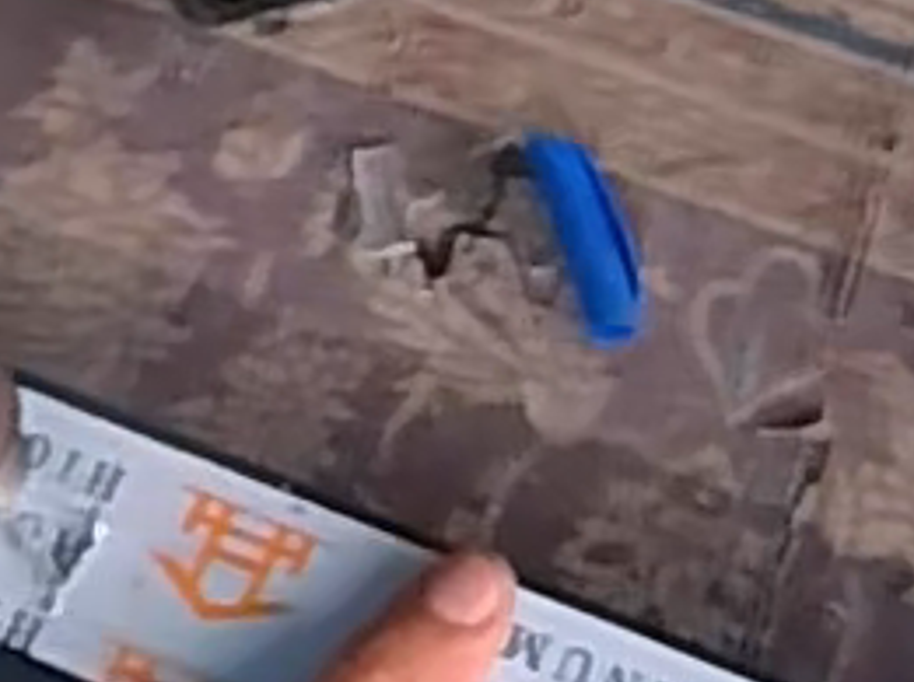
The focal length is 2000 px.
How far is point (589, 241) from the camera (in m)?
0.480
